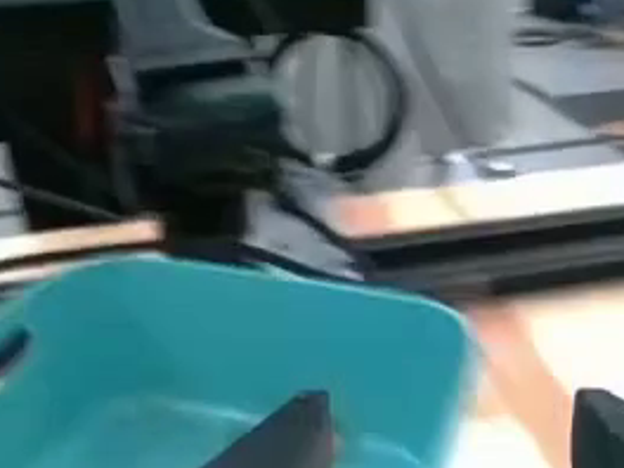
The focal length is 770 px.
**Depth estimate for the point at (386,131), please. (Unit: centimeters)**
I'd say 129.8 centimeters.

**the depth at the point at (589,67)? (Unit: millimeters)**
Its depth is about 3749 millimeters.

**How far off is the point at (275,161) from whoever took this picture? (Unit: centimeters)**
Roughly 41.9 centimeters.

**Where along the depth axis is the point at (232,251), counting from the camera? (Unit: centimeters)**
The point at (232,251) sits about 43.7 centimeters away.

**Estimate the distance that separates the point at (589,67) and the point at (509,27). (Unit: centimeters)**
176.9 centimeters or so.

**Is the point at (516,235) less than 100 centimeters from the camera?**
yes

